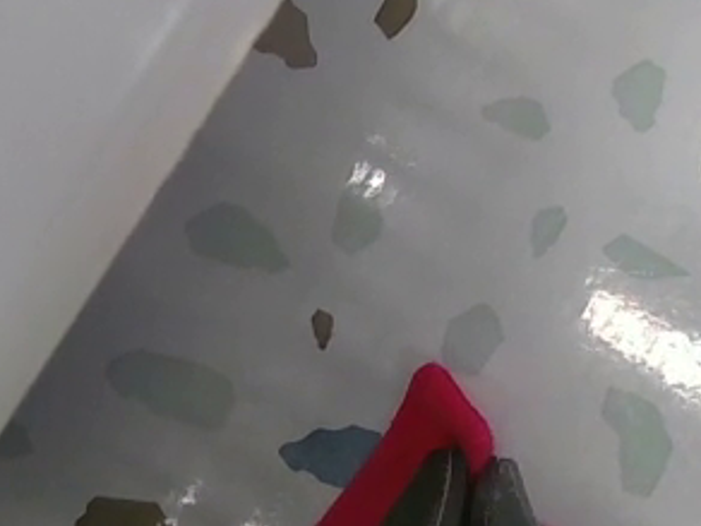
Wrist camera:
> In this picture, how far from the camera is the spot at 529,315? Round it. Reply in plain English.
The range from the camera to the spot at 529,315 is 15 cm.
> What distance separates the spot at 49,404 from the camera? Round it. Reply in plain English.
The picture puts the spot at 49,404 at a depth of 16 cm.
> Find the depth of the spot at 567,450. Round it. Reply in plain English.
The camera depth at the spot at 567,450 is 15 cm.
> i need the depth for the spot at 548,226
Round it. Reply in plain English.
The distance between the lens and the spot at 548,226 is 15 cm.
